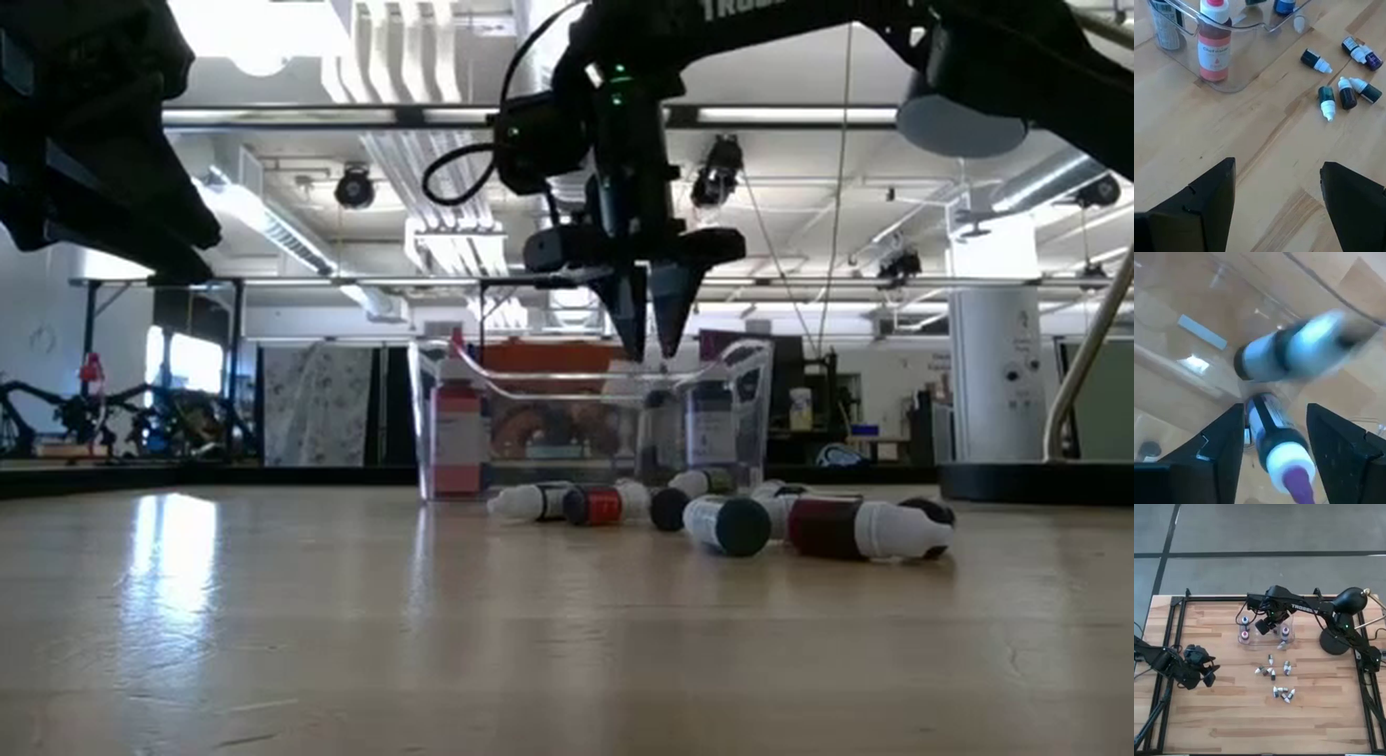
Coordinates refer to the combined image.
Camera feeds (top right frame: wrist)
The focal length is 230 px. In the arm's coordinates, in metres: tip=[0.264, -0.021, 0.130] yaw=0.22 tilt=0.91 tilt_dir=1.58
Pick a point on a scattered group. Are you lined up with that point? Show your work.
Scattered group: at (1363, 84)
Spot straight below the gripper: (1235, 215)
Offset right in the picture ≈ 0.164 m
Offset up in the picture ≈ 0.173 m
Picture right, in the arm's axes = (cos(yaw), sin(yaw)) = (cos(0.22), sin(0.22)) = (0.976, 0.218)
Picture up, in the arm's axes = (-sin(yaw), cos(yaw)) = (-0.218, 0.976)
Move = offset right × picture right + offset up × picture up = 0.164 × (0.976, 0.218) + 0.173 × (-0.218, 0.976) = (0.122, 0.205) m
Goal = tip + move = (0.264, -0.021) + (0.122, 0.205) = (0.386, 0.184) m
Length of the move = √(0.122² + 0.205²) = 0.239 m
Lined up (within 0.02 m)? 0.239 ≥ 0.02, so no
